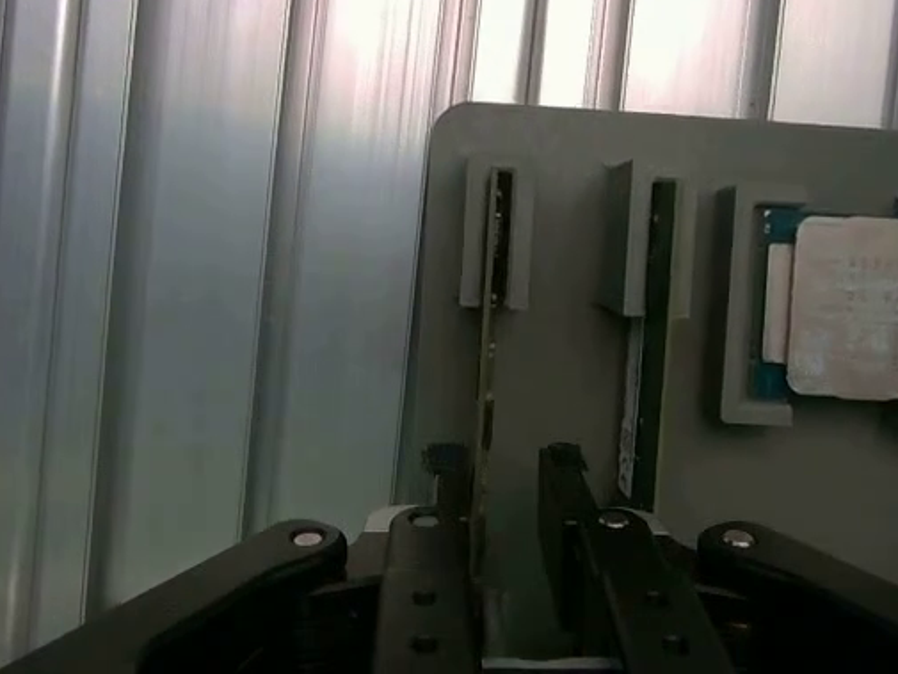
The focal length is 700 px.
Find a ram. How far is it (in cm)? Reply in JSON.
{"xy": [498, 239], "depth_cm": 15.8}
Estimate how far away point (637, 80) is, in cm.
18.4
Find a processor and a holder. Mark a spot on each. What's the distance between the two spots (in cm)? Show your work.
Processor: at (863, 310), depth ≈ 16.5 cm
Holder: at (562, 150), depth ≈ 17.6 cm
Difference in the image plane ≈ 8.0 cm
Depth difference = 17.6 − 16.5 = 1.1 cm
Straight-line distance = √(difference in the image plane² + depth difference²) = √(8.0² + 1.1²) = 8.1 cm
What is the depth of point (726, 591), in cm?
9.8
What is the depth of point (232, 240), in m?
0.183
